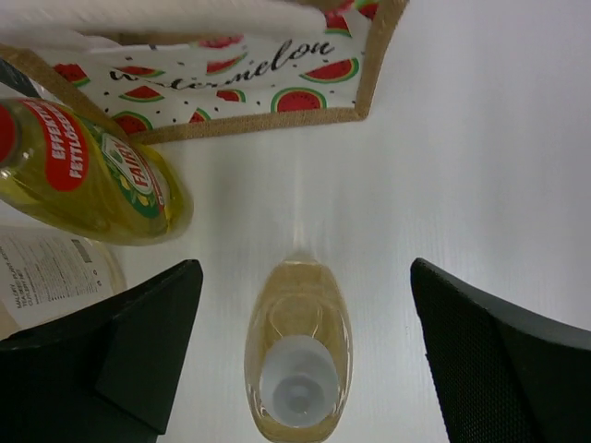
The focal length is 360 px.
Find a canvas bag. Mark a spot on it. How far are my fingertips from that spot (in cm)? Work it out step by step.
Where the fingertips would meet: at (302, 268), depth: about 14.9 cm
Canvas bag: at (167, 87), depth: about 25.5 cm
Forward = object depth - fingertip depth = 25.5 - 14.9 = 10.6 cm
Right of the fingertips: about -9.5 cm
Down from the fingertips: about -11.5 cm
Distance = sqrt(forward^2 + right^2 + down^2) = sqrt(10.6^2 + (-9.5)^2 + (-11.5)^2) = 18.3 cm
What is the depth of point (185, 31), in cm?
17.3
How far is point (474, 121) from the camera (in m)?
0.324
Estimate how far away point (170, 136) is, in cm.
31.9
